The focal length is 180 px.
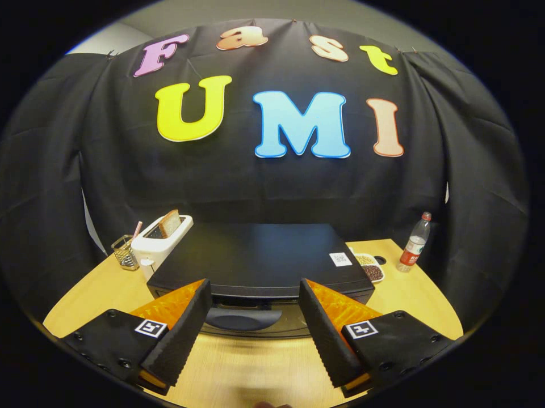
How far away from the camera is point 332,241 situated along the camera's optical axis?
33.1 cm

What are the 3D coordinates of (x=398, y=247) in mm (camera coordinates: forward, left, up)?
(604, -526, -201)

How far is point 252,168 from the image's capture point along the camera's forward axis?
2.047ft

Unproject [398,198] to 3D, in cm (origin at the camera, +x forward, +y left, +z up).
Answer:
(68.4, -57.6, 3.1)

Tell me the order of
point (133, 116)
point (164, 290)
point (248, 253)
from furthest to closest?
point (133, 116) > point (248, 253) > point (164, 290)

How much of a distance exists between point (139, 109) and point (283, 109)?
599mm

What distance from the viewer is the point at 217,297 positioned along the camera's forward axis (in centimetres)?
18.9

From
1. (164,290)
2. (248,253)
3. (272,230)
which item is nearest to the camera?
(164,290)

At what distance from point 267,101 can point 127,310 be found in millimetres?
839

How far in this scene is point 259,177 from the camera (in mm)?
634

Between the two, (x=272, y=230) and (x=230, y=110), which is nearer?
(x=272, y=230)

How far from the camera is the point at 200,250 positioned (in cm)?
29.3

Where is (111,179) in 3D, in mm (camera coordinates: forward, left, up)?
(582, 731, 133)

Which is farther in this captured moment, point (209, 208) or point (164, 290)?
point (209, 208)

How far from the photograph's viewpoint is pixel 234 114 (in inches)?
22.06

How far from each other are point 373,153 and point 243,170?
51.3 centimetres

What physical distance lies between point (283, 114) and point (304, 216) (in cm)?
44.1

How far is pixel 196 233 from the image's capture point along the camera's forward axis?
36.0 cm

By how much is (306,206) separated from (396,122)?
23.52 inches

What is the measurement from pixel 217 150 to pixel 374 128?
61.9 centimetres

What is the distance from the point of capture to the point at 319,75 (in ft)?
1.70

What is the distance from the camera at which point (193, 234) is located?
1.169 feet

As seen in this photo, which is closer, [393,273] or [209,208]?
[393,273]
